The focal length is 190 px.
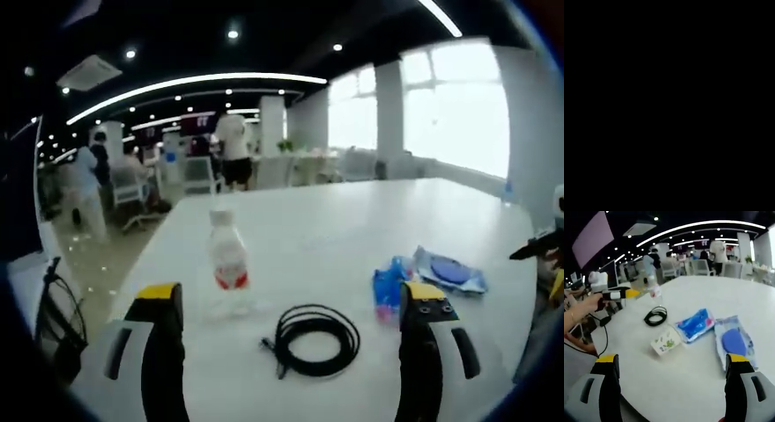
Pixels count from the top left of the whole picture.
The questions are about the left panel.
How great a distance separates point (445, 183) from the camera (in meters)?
1.279

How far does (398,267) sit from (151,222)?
317.5cm

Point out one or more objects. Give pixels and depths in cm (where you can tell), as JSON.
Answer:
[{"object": "wipes pack", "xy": [449, 270]}, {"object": "coiled black cable", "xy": [313, 338]}, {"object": "blue packet", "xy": [386, 286], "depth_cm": 28.1}, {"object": "white table", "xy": [344, 215], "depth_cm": 63.7}, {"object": "clear water bottle", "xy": [228, 264]}]

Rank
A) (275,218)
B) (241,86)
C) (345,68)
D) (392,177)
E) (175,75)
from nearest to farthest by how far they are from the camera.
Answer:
(275,218) < (392,177) < (175,75) < (345,68) < (241,86)

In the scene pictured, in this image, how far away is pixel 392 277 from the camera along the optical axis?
0.952 feet

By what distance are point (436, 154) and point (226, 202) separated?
2.599 meters

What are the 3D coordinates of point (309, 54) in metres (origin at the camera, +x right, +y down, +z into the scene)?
(0.413, -3.068, 2.850)

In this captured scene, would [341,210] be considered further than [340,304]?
Yes

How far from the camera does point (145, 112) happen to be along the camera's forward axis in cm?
383.2

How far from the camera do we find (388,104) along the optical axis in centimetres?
244.7

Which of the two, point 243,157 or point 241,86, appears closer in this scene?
point 243,157

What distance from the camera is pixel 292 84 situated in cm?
465.5

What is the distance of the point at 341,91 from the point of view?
11.703 ft

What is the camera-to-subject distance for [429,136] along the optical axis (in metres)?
1.916

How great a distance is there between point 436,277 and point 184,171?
2456mm

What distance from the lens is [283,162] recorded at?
1.663 metres

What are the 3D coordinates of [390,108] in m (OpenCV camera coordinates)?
(1.661, -1.602, 2.428)

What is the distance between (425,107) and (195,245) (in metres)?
2.971
